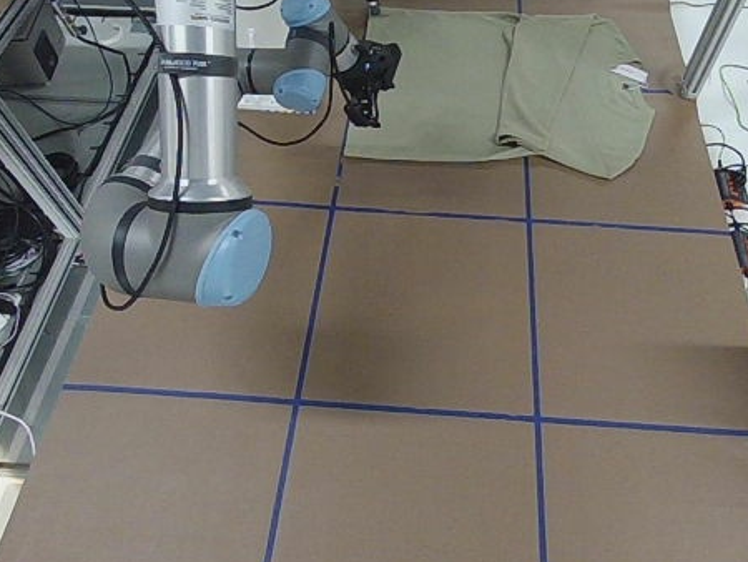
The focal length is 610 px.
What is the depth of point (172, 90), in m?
0.661
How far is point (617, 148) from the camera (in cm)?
133.6
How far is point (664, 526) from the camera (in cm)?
91.2
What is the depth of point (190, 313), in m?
1.114
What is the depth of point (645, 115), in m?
1.397
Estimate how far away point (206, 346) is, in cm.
107.6
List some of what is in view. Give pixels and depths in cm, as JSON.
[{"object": "olive green long-sleeve shirt", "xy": [569, 88], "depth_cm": 145.3}, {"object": "white hang tag", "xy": [624, 69], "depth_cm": 148.8}]
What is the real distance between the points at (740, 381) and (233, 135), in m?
0.908
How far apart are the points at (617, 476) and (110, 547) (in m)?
0.766
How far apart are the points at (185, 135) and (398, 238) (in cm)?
59.7
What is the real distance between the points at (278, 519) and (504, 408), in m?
0.391
